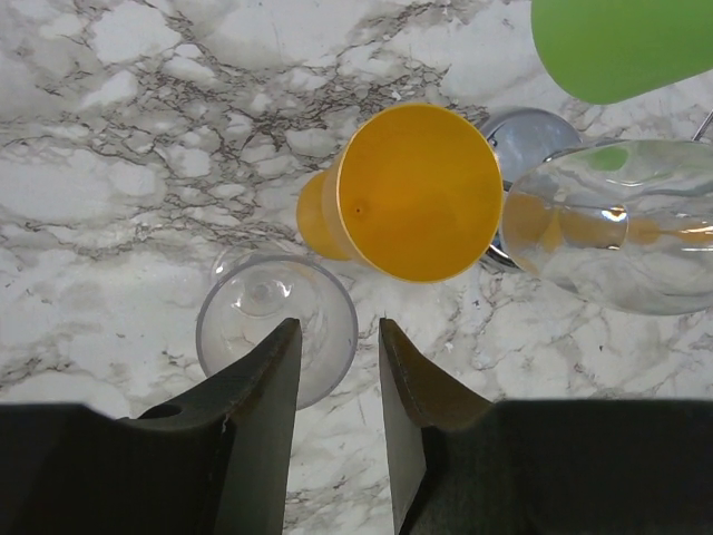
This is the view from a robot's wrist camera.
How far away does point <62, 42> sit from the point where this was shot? 29.8 centimetres.
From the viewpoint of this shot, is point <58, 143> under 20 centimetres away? No.
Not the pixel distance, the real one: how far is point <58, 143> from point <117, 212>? 6.0 centimetres.
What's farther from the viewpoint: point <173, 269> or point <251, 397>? Point <173, 269>.
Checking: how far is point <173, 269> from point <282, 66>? 17.8 centimetres.
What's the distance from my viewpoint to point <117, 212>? 31.5 centimetres.
